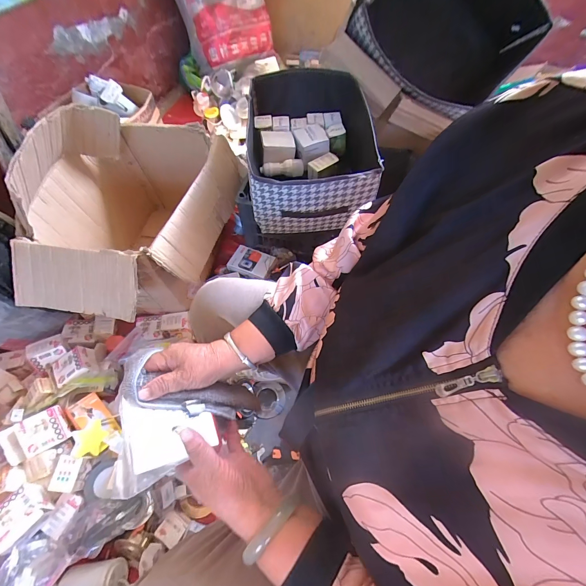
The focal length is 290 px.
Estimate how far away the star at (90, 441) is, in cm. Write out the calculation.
Edges: (92, 419), (92, 457)
True size ≈ 8.7 cm
Apparent size = 457 − 419 = 38 px
Distance from the camera = focal length × true size / apparent size = 290 × 8.7 / 38 = 66.4 cm
